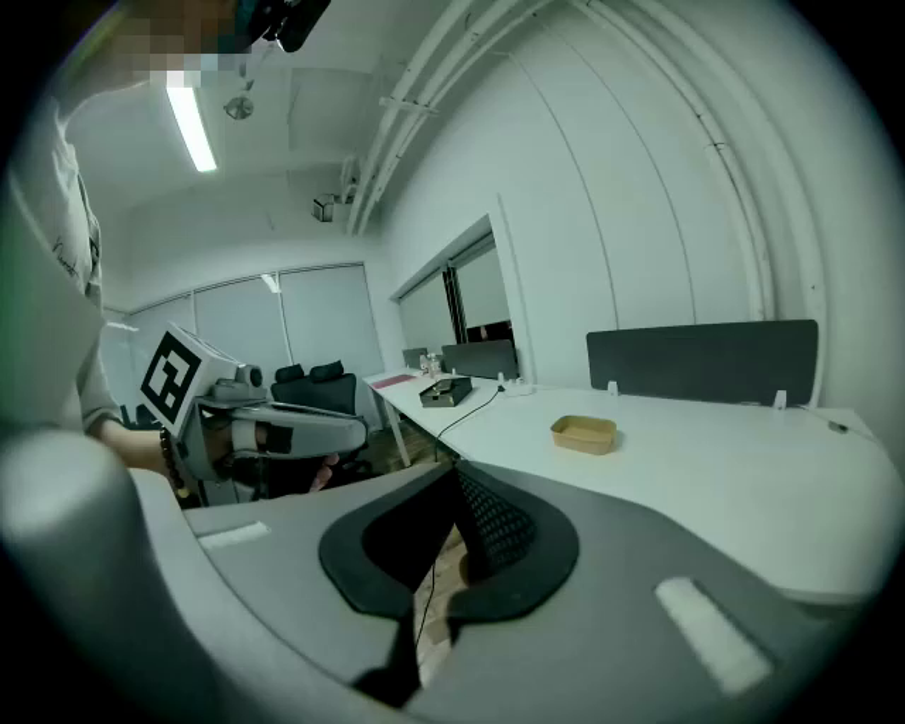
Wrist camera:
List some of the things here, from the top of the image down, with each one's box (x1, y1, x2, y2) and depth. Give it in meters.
1. dark grey desk divider: [443, 339, 519, 379]; 1.326 m
2. dark grey desk divider: [403, 348, 427, 369]; 2.567 m
3. black office chair: [270, 362, 373, 496]; 1.782 m
4. black box: [420, 378, 472, 407]; 1.028 m
5. yellow cardboard tray: [551, 416, 617, 455]; 0.541 m

